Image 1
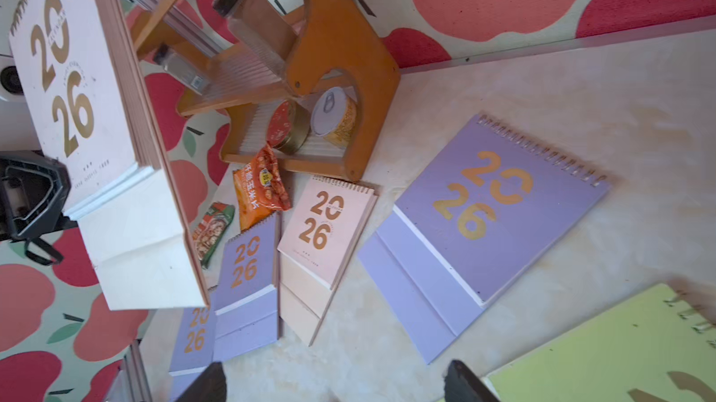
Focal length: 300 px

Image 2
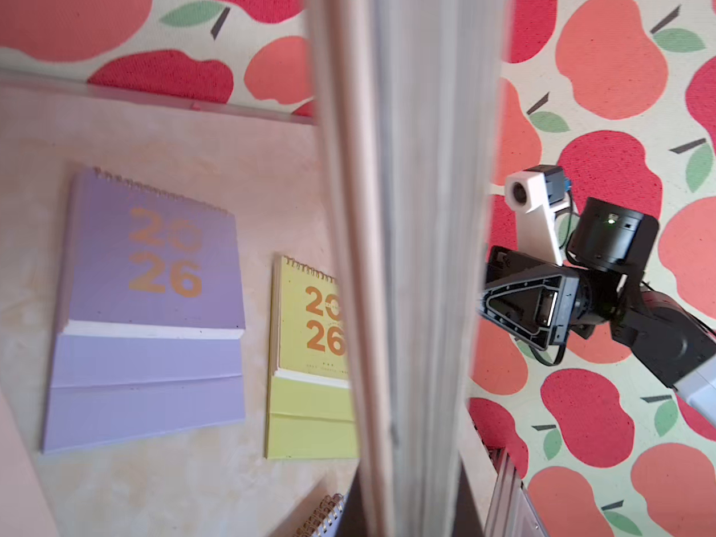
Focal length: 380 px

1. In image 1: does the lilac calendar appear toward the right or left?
right
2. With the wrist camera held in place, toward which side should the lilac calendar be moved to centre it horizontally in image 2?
right
